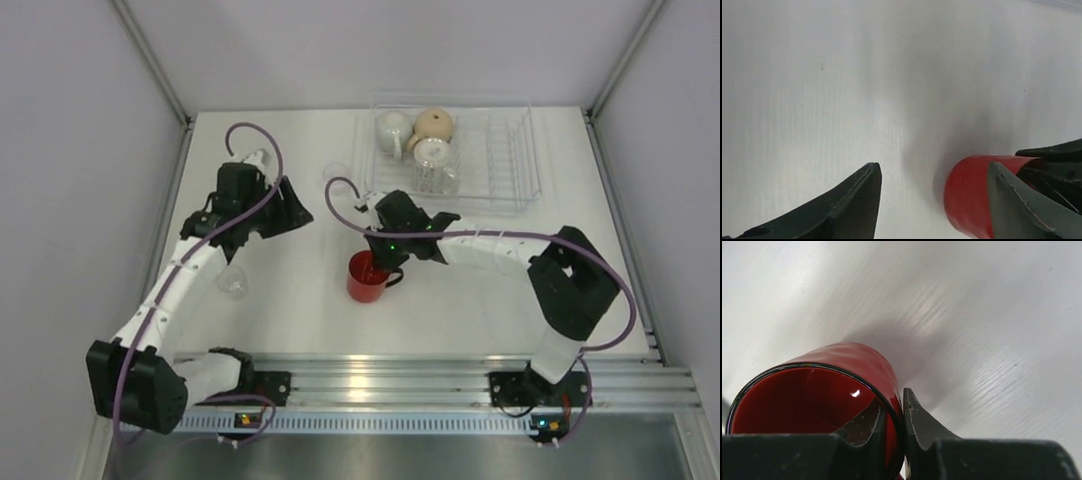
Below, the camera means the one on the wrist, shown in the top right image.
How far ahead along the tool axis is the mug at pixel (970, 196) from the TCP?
That'd be 68 mm.
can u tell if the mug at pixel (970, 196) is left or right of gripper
Confirmed: right.
